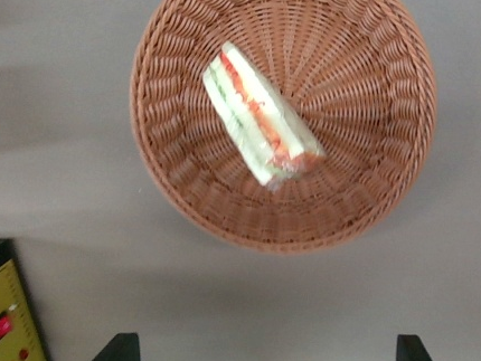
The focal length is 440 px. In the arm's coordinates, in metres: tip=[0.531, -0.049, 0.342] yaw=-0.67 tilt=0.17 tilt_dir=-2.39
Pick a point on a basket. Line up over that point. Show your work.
Basket: pixel (368, 151)
Going straight down, the gripper lands at: (298, 149)
Gap right in the image ≈ 0.076 m
Gap up in the image ≈ 0.000 m
Image right, in the arm's axes = (cos(yaw), sin(yaw)) = (cos(-0.67), sin(-0.67)) = (0.784, -0.621)
Image up, in the arm's axes = (-sin(yaw), cos(yaw)) = (0.621, 0.784)
Move = gap right * image right + gap up * image up = 0.076 * (0.784, -0.621) + 0.000 * (0.621, 0.784) = (0.060, -0.047) m
Goal = tip + move = (0.531, -0.049) + (0.060, -0.047) = (0.591, -0.096) m
Distance to move = sqrt(0.060^2 + (-0.047)^2) = 0.076 m
Lined up before moving (within 0.02 m)? 0.076 >= 0.02, so no
